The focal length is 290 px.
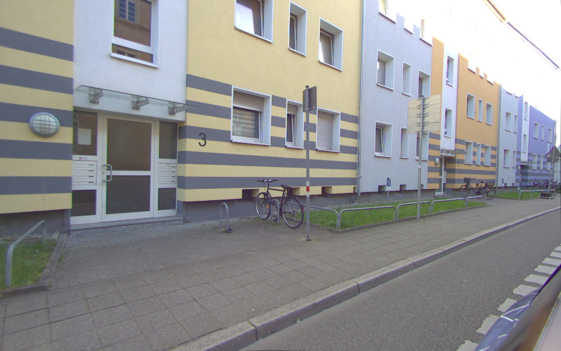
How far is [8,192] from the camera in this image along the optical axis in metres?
4.58

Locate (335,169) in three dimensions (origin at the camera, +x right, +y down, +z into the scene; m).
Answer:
(2.04, -0.10, 10.09)

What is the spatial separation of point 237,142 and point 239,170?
69 centimetres

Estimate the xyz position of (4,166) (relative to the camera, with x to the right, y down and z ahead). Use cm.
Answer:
(-430, -9, 458)

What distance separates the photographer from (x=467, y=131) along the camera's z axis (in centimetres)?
1724

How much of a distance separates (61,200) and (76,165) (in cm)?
77

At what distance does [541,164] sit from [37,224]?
117 feet

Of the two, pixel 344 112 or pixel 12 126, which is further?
pixel 344 112

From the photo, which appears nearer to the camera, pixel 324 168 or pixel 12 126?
pixel 12 126

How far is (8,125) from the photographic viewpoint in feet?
15.0

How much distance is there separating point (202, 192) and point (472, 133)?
17.6 meters

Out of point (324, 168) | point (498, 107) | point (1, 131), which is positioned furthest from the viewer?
point (498, 107)

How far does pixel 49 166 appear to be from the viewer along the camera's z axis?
4.94 meters

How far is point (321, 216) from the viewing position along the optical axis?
7.50 m

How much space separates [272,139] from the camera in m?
8.16

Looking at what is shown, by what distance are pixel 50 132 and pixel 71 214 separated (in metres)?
1.53

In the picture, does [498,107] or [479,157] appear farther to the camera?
[498,107]

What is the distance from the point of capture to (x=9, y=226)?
15.5 ft

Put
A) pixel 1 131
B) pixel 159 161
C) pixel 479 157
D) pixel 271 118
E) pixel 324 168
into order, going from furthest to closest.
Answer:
pixel 479 157 > pixel 324 168 > pixel 271 118 > pixel 159 161 > pixel 1 131

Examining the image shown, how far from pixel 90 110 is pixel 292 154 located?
515 centimetres

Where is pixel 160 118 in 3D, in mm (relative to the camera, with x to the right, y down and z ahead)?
(-2603, -1155, 6485)

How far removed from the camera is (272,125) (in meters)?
8.16

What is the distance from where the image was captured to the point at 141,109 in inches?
234
